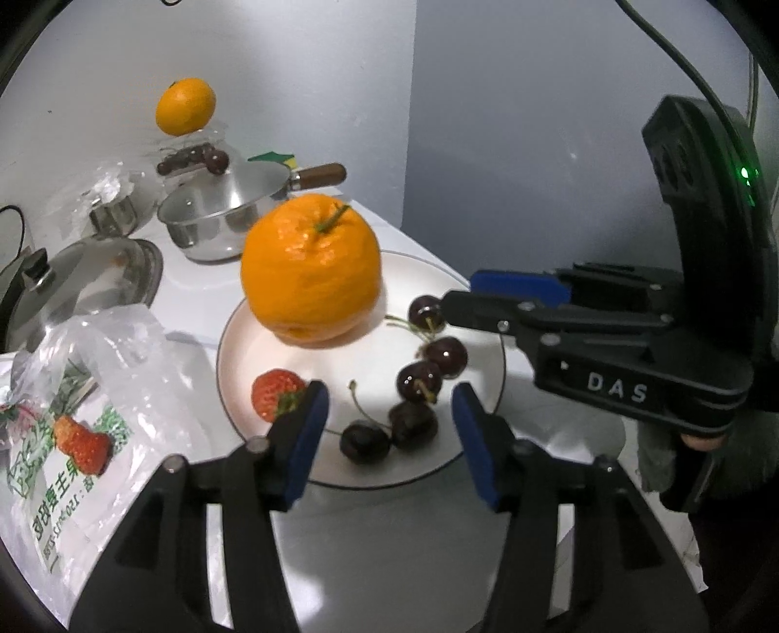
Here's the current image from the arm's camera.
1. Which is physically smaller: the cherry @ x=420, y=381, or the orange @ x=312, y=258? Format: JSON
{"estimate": "cherry"}
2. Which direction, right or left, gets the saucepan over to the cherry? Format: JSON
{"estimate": "right"}
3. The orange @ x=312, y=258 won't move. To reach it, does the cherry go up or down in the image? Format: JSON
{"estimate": "up"}
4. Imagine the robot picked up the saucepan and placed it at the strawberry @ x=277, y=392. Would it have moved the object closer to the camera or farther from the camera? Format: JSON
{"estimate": "closer"}
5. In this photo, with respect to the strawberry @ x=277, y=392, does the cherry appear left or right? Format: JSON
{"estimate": "right"}
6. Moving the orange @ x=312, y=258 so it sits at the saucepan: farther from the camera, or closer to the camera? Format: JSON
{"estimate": "farther"}
